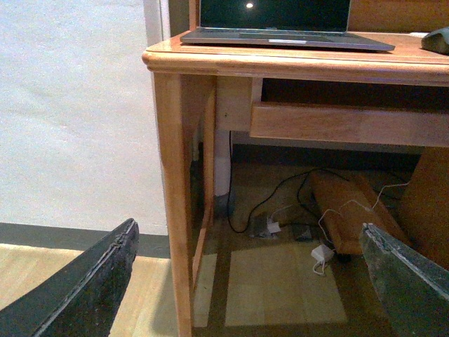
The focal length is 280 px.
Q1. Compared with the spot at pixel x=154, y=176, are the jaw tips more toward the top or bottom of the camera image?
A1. bottom

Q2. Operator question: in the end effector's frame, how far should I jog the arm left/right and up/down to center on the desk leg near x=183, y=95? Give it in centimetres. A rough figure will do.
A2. left by 7 / down by 3

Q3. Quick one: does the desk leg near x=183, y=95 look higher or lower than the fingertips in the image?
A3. higher

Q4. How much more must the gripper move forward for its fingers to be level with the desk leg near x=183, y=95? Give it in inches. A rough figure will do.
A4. 12

